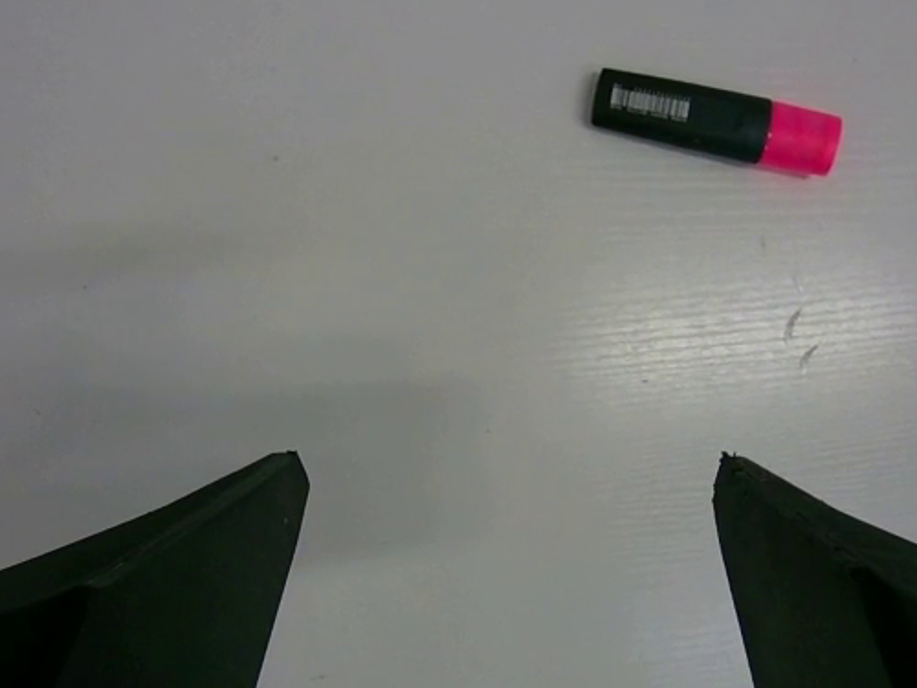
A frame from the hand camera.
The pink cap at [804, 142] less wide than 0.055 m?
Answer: yes
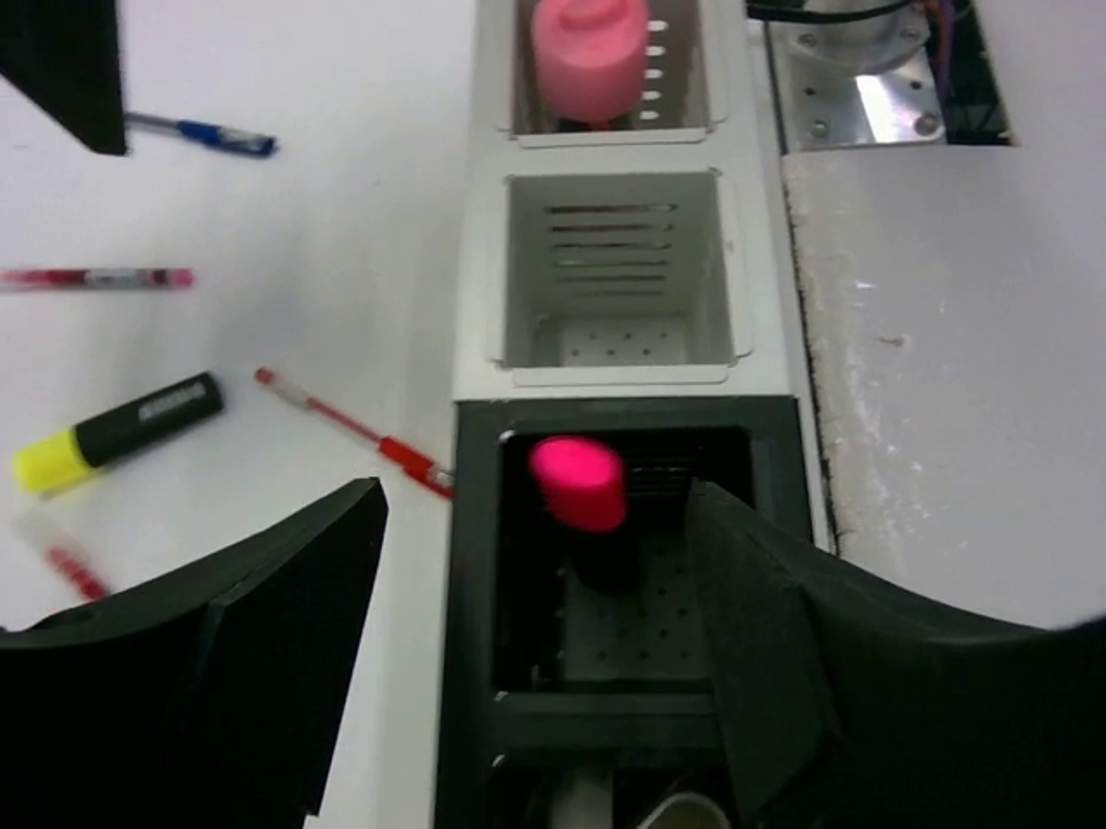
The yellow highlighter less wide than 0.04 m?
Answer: yes
